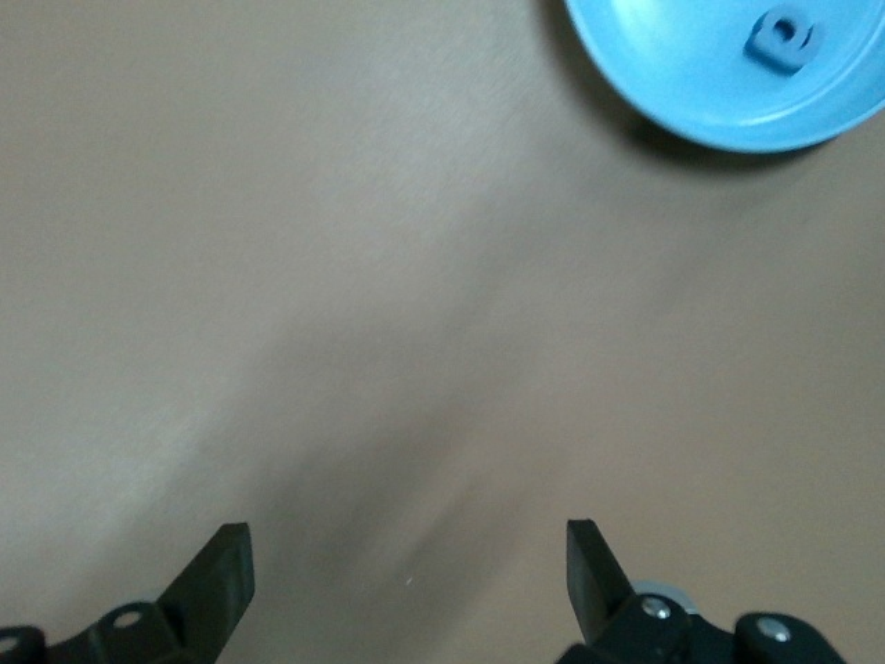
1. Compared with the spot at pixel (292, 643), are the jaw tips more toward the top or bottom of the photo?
top
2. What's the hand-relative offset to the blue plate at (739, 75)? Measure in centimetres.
15.8 to the right / 17.5 up / 11.9 forward
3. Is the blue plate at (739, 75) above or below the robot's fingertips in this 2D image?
above
